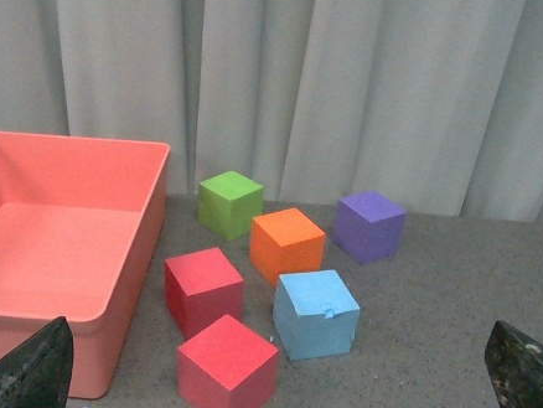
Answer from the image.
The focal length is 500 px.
As the crow flies, the surface at (x=309, y=70) to the surface at (x=179, y=137) is 200 mm.
The distance of the surface at (x=471, y=316) from the surface at (x=48, y=403) is about 539 mm.
In this image, the depth of the surface at (x=422, y=137) is roughly 682 mm.
